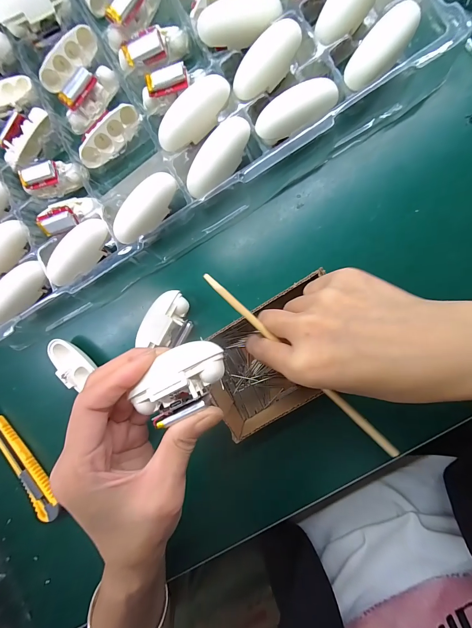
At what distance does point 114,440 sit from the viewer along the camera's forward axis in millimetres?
181

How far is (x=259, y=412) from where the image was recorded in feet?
0.81

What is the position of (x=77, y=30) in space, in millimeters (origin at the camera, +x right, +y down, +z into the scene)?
(-141, -252, 253)

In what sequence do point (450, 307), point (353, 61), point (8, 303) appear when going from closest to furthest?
point (450, 307) → point (353, 61) → point (8, 303)

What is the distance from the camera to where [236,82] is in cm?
21.7

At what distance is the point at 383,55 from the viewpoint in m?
0.20

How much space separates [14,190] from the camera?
272 millimetres

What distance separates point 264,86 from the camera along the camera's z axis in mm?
222

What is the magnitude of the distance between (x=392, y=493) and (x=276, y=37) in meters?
0.44

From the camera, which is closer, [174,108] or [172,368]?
[172,368]

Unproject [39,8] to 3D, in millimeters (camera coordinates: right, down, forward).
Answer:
(-174, -271, 253)

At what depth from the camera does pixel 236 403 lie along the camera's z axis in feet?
0.81

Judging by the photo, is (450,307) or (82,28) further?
(82,28)

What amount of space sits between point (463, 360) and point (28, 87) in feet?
1.31

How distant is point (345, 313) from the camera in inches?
6.25

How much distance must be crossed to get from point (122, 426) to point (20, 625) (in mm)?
293

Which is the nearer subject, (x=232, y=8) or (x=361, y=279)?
(x=361, y=279)

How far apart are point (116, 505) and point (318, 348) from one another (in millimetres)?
139

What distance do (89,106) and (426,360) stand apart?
337 millimetres

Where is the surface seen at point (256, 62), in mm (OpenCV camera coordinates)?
(15, -187, 212)

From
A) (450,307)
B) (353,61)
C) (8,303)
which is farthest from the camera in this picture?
(8,303)

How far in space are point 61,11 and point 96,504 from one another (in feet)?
1.33

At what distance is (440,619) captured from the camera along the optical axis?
0.656 feet
